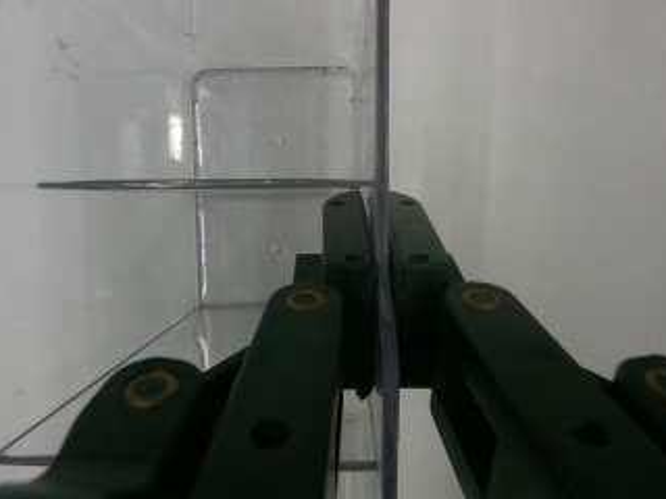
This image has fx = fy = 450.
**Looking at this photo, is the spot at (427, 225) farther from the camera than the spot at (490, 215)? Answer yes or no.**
no

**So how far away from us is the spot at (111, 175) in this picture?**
The depth is 0.161 m.

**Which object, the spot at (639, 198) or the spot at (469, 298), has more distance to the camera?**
The spot at (639, 198), by depth.

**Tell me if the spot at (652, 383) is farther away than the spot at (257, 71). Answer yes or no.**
no

